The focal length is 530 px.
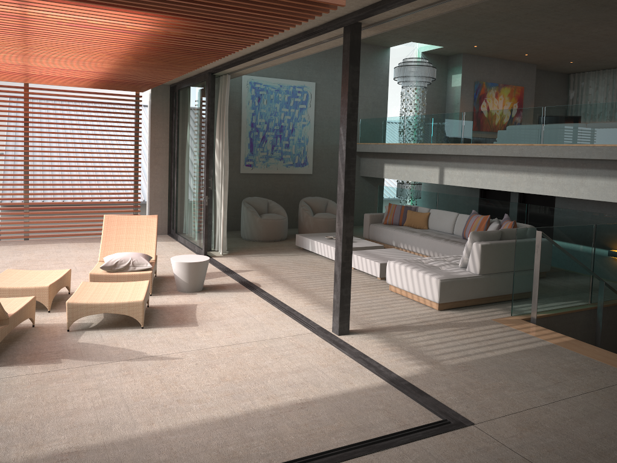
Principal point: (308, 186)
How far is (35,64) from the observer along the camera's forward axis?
23.1 ft

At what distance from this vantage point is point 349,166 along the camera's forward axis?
4990 millimetres

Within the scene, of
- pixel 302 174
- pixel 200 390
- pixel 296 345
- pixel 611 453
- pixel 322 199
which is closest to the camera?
pixel 611 453

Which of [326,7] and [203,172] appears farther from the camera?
[203,172]

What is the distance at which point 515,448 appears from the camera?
3218 mm

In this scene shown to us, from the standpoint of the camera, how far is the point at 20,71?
775 cm

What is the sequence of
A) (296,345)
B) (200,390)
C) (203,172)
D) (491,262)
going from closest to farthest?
1. (200,390)
2. (296,345)
3. (491,262)
4. (203,172)

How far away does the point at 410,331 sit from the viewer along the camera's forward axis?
207 inches

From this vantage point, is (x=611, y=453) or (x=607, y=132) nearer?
(x=611, y=453)

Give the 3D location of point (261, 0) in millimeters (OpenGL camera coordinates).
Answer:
(-319, 1272, -3634)

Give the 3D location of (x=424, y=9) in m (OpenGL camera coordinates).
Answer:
(0.95, 1.45, -4.34)

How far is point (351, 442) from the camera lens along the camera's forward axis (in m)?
3.26

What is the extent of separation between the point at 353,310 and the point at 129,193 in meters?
6.06

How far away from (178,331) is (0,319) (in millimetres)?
1500

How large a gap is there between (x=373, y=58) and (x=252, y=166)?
13.0 feet

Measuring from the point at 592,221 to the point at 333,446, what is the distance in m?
6.40

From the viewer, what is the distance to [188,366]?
4293 millimetres

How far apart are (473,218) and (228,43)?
200 inches

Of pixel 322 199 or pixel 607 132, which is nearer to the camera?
pixel 607 132

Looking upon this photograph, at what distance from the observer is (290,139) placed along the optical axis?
38.5 ft

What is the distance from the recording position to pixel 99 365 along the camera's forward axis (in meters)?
4.27

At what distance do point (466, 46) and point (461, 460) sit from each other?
35.5 ft

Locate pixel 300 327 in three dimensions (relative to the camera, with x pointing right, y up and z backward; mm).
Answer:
(-76, -1410, -5356)
